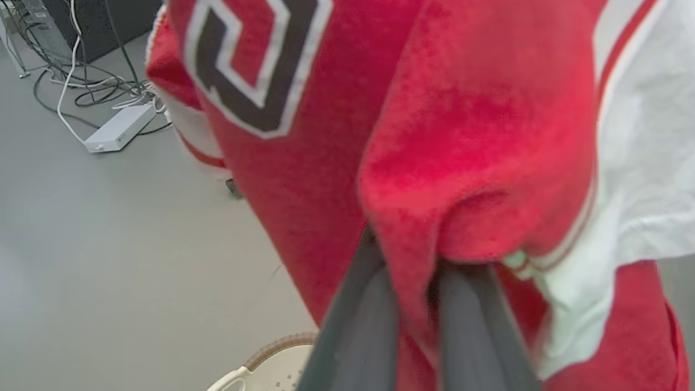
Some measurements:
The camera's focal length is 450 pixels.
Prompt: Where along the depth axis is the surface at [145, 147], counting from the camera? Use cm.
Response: Its depth is about 121.8 centimetres.

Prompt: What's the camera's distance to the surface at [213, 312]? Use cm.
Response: The surface at [213, 312] sits about 75.5 centimetres away.

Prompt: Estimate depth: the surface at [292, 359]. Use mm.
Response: That's 500 millimetres.

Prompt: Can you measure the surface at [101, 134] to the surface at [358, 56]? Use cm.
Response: About 136.6 centimetres.

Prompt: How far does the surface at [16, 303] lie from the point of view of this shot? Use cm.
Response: Somewhere near 88.5 centimetres.

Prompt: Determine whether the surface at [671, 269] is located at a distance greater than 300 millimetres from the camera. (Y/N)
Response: Y

